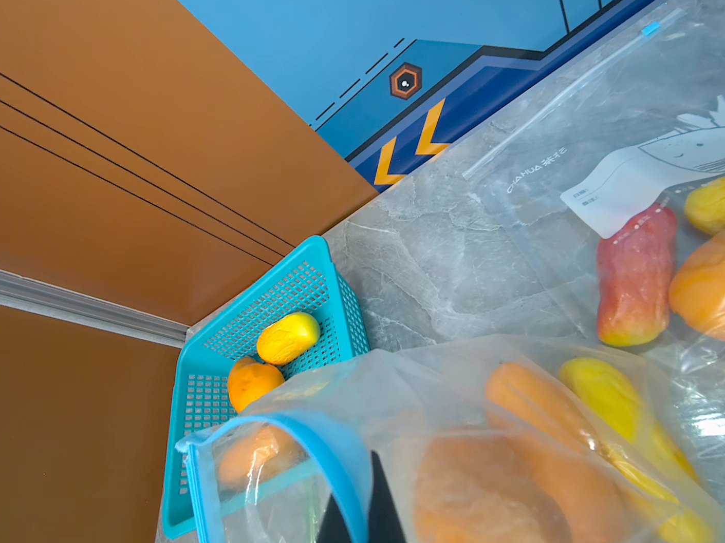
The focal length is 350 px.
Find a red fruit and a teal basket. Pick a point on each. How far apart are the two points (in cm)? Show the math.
Red fruit: pixel (636, 255), depth ~ 28.2 cm
Teal basket: pixel (304, 285), depth ~ 51.8 cm
Offset in the image plane ~ 31.1 cm
Depth offset = 51.8 - 28.2 = 23.6 cm
Distance = sqrt(offset in the image plane**2 + depth offset**2) = sqrt(31.1**2 + 23.6**2) = 39.0 cm
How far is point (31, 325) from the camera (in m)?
0.654
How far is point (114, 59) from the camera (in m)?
0.390
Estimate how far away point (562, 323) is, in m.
0.340
